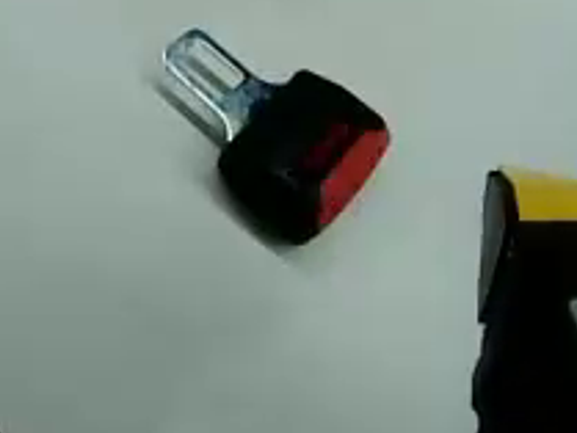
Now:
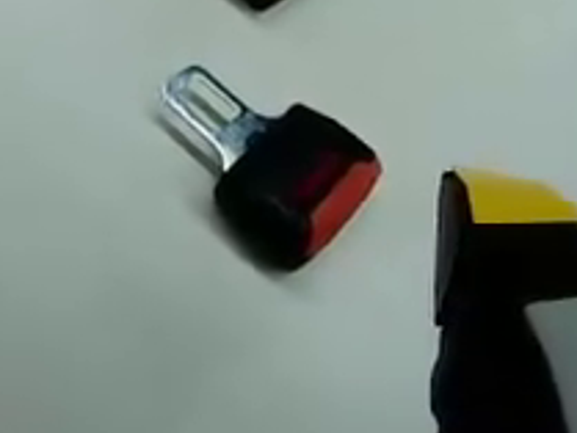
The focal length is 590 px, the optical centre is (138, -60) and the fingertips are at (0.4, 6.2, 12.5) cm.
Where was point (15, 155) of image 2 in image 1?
[5, 125]
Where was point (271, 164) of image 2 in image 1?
[277, 133]
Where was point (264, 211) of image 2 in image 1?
[270, 182]
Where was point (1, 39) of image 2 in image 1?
out of view
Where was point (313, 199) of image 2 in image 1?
[321, 170]
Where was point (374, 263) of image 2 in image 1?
[385, 237]
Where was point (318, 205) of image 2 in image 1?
[327, 176]
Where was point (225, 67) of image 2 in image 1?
[226, 31]
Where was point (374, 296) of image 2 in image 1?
[385, 271]
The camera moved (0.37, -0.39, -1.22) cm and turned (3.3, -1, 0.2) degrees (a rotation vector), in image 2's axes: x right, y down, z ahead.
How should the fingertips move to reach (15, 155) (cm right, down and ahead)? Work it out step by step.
Match in image 1: (5, 125)
Lens distortion: too large to triangulate
Depth by eye ≈ 22.3 cm
Right of the camera ≈ -5.0 cm
Down from the camera ≈ 8.7 cm
Offset = (right, down, depth) - fingertips = (-5.0, 8.7, 22.3) - (0.4, 6.2, 12.5) = (-5.4, 2.5, 9.8) cm
Would the fingertips close on that exact spot? no
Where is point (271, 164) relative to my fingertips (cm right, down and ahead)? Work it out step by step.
Match in image 1: (277, 133)
Lens distortion: too large to triangulate
Depth by eye ≈ 20.5 cm
Right of the camera ≈ 5.0 cm
Down from the camera ≈ 8.3 cm
Offset = (right, down, depth) - fingertips = (5.0, 8.3, 20.5) - (0.4, 6.2, 12.5) = (4.6, 2.1, 8.0) cm
Would the fingertips close on that exact spot? no
